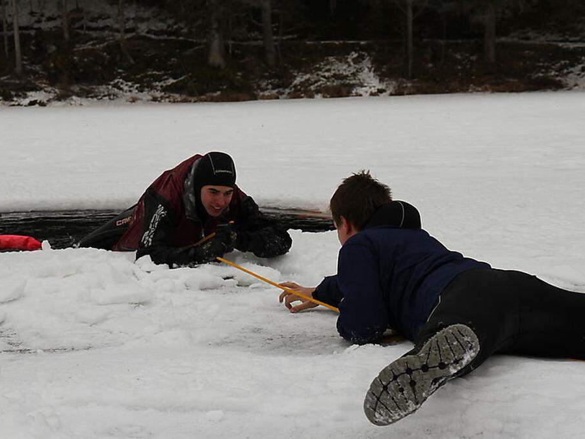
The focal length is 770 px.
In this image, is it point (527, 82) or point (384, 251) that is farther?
point (527, 82)

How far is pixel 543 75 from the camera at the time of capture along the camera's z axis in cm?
3089

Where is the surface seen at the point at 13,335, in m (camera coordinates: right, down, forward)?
(-1.37, 0.57, 3.75)

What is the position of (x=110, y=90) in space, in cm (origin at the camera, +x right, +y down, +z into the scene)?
(-721, -511, 3044)

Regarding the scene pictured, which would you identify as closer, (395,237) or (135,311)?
(395,237)

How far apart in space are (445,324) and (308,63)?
30269 mm

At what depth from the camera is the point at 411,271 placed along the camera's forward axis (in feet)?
10.6

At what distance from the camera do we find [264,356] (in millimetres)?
3420

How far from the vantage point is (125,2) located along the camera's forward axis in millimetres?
36650

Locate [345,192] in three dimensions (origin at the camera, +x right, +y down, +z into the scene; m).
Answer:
(0.24, -0.12, 3.54)

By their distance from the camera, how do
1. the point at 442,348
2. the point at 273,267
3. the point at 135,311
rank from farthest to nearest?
the point at 273,267
the point at 135,311
the point at 442,348

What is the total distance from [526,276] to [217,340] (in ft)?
4.88

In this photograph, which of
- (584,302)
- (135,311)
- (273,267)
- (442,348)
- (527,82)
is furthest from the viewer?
(527,82)

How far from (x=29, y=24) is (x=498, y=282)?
3610cm

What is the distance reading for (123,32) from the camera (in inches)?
1307

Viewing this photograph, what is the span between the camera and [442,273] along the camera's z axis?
310 centimetres

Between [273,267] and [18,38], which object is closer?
[273,267]

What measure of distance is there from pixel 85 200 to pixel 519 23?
102ft

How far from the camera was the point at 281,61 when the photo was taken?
3200cm

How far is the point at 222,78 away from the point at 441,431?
28547mm

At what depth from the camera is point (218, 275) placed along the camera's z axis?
489 cm

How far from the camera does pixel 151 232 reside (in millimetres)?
5112

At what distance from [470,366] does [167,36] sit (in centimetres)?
3397
